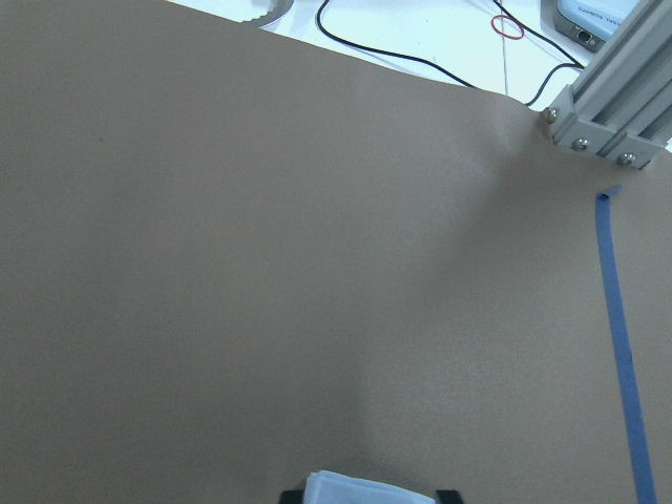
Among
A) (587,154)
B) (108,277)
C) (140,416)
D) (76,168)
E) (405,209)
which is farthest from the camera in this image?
(587,154)

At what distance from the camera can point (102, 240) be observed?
21.4cm

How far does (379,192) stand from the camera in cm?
26.5

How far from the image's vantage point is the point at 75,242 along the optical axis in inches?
8.30

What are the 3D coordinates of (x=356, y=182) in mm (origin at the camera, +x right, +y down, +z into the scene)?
(11, -40, 265)

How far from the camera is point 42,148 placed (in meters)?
0.229

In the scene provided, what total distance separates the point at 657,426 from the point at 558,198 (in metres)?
0.133

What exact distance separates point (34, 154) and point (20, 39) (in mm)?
80

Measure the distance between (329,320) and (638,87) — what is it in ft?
0.715

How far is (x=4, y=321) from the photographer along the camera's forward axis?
189 millimetres

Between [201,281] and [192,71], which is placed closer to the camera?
[201,281]

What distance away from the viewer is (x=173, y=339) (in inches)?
7.90

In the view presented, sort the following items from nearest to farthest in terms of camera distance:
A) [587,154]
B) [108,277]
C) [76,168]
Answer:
[108,277] → [76,168] → [587,154]

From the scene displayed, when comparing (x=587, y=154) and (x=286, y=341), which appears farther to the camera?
(x=587, y=154)

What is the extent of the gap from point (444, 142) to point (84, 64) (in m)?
0.206

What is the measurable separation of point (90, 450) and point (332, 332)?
103mm

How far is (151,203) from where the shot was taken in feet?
0.753

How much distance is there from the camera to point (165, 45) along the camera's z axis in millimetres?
281

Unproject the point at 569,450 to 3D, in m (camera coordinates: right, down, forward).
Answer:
(0.104, 0.088, 0.218)

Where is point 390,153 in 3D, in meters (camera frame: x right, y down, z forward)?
(0.031, -0.058, 0.281)

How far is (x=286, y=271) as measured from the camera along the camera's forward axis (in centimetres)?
22.9

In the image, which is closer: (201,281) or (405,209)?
(201,281)

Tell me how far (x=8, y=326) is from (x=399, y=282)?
16.6 centimetres
